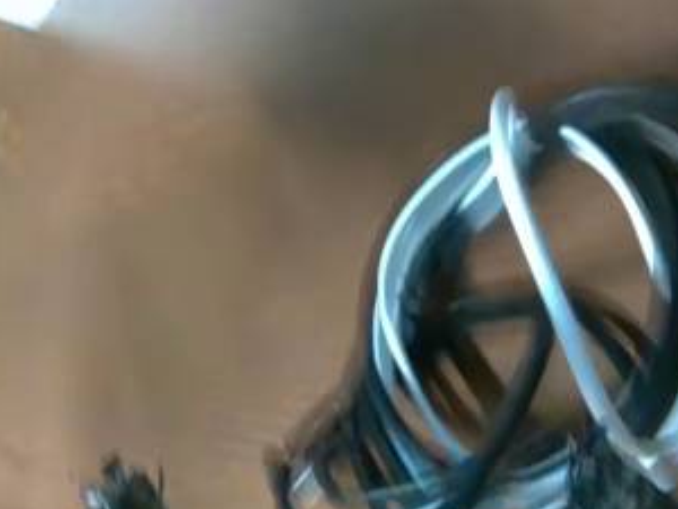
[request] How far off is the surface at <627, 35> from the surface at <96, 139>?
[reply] As the crow flies, the surface at <96, 139> to the surface at <627, 35> is 48.2 cm.
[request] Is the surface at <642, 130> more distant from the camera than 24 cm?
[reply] No
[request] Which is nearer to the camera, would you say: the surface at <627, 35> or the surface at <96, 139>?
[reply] In the comparison between the surface at <627, 35> and the surface at <96, 139>, the closer to the camera is the surface at <627, 35>.
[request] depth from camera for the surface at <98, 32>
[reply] The photo places the surface at <98, 32> at a depth of 62.7 cm.
